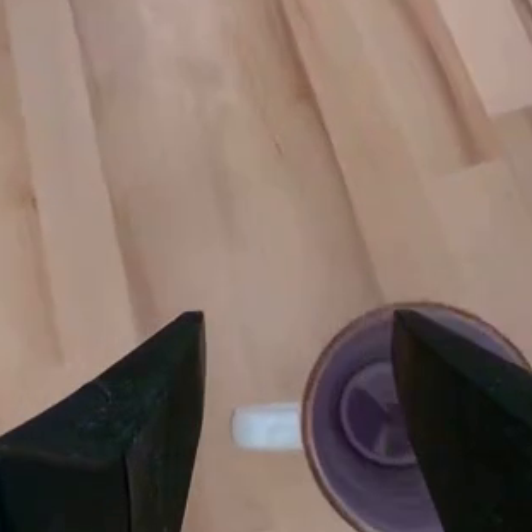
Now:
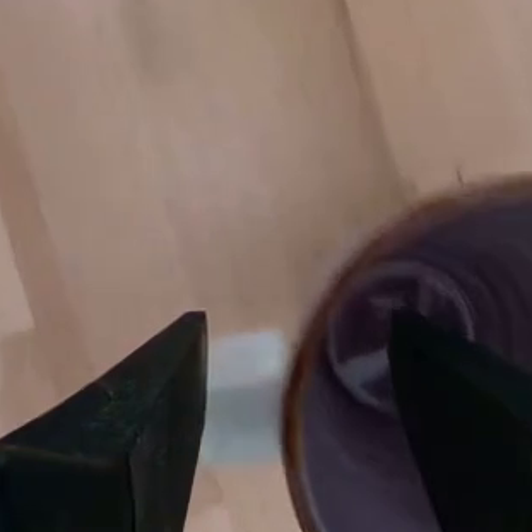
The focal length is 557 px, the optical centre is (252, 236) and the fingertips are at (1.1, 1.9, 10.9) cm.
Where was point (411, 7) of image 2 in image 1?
[390, 200]
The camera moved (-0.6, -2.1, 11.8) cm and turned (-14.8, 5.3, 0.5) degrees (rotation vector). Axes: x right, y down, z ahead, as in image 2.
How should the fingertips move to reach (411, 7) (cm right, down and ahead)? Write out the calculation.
Same point in image 1: (390, 200)
Lens distortion: small
Without the rotation = (390, 200) rotated by (14.8, -5.3, -0.5) degrees = (341, 51)
Shift in x = 341 - 411 = -70 px
Pixels from centre = 341 - 252 = 89 px
Depth = (focal length * move right - pixels from centre * move ahead) / shift = (557 * (-0.6) - 89 * 11.8) / (-70) = (-334.2 - 1050.2) / (-70) = -1384.4 / (-70) = 19.8 cm
Right of the camera = (x - centre x) * depth / focal length = (411 - 252) * 19.8 / 557 = 5.7 cm
Down from the camera = (y - centre y) * depth / focal length = (7 - 236) * 19.8 / 557 = -8.1 cm
Offset = (right, down, depth) - fingertips = (5.7, -8.1, 19.8) - (1.1, 1.9, 10.9) = (4.6, -10.0, 8.9) cm
Between the fingers? no
